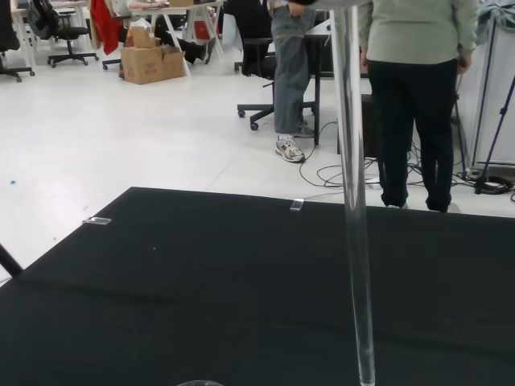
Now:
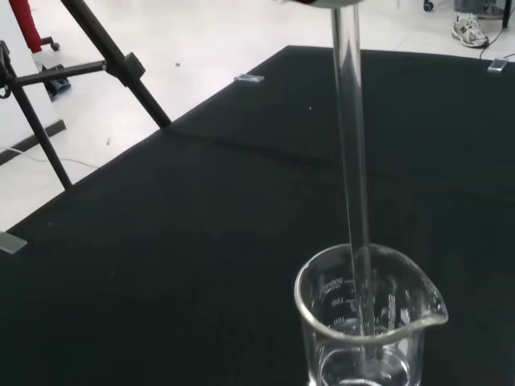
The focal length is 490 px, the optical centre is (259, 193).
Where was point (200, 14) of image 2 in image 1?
[37, 130]
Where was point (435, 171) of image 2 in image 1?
[254, 300]
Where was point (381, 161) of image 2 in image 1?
[213, 294]
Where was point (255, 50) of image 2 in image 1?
[97, 165]
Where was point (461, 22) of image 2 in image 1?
[281, 141]
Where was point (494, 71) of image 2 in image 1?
[295, 211]
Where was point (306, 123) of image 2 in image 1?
[152, 263]
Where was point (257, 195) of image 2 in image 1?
[110, 337]
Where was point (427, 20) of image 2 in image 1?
[254, 138]
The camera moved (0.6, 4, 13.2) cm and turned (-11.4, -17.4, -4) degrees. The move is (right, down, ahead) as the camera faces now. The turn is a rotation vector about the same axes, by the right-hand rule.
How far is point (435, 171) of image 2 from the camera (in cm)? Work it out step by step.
Match in image 1: (254, 300)
Lens distortion: small
With the camera's turn undone = (254, 300) rotated by (11.4, 17.4, 4) degrees = (401, 207)
Parallax in y = 207 − 171 = 36 px
Pixels from centre = 207 − 193 = 14 px
Depth = (focal length × move down − pixels from centre × move ahead) ÷ parallax = (490 × 4 − 14 × 13.2) ÷ 36 = (1960 − 184.8) ÷ 36 = 1775.2 ÷ 36 = 49.3 cm
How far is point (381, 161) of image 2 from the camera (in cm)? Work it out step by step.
Match in image 1: (213, 294)
Lens distortion: small
With the camera's turn undone = (213, 294) rotated by (11.4, 17.4, 4) degrees = (360, 197)
Parallax in y = 197 − 161 = 36 px
Pixels from centre = 197 − 193 = 4 px
Depth = (focal length × move down − pixels from centre × move ahead) ÷ parallax = (490 × 4 − 4 × 13.2) ÷ 36 = (1960 − 52.8) ÷ 36 = 1907.2 ÷ 36 = 53.0 cm
